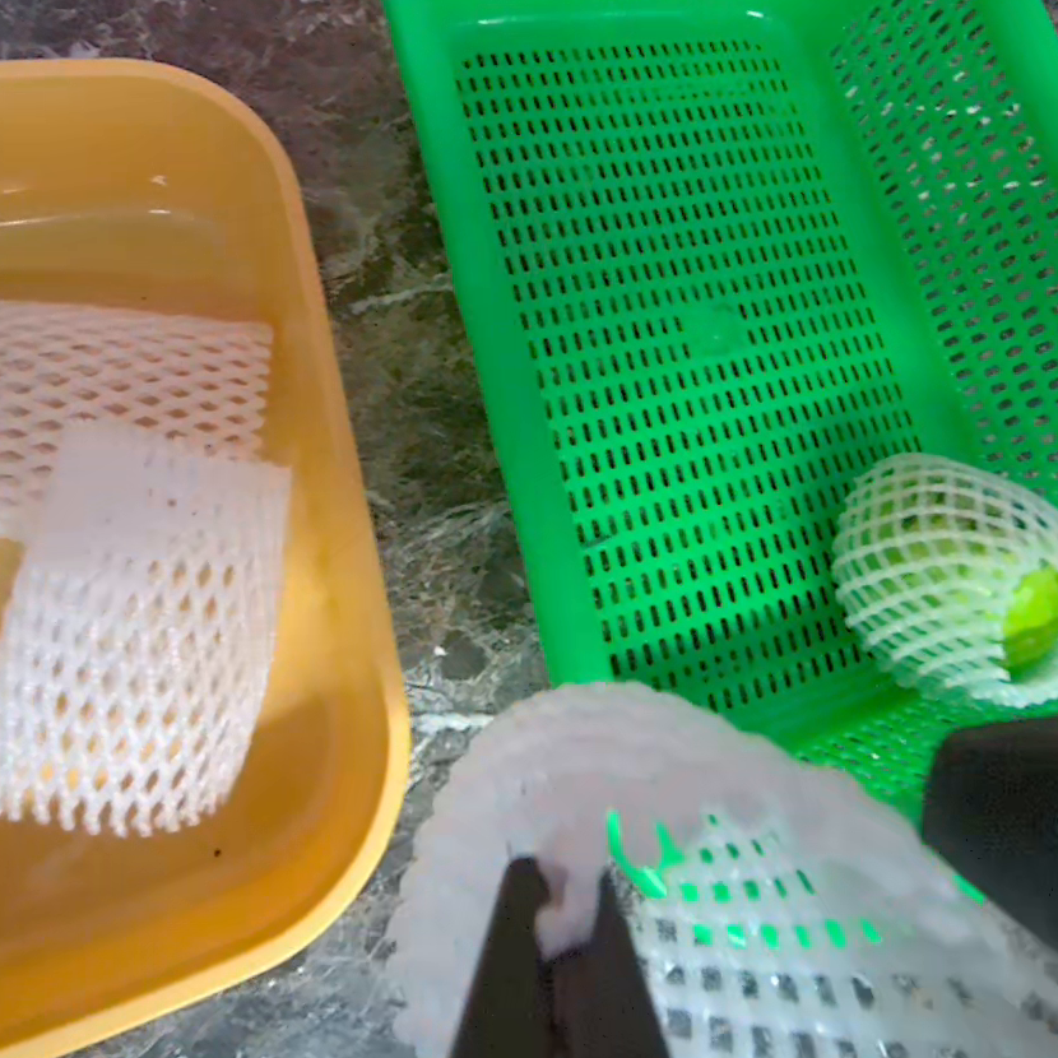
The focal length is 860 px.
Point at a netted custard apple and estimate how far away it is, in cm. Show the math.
Location: (979, 581)
Edges: (919, 690), (1035, 494)
Size in the image = sqrt((1035 - 919)^2 + (690 - 494)^2) = 228 px
True size ≈ 7.4 cm
Depth = focal length * true size / size in the image = 860 * 7.4 / 228 = 27.9 cm
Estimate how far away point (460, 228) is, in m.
0.242
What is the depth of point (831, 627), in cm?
34.4
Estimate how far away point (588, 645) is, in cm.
21.9
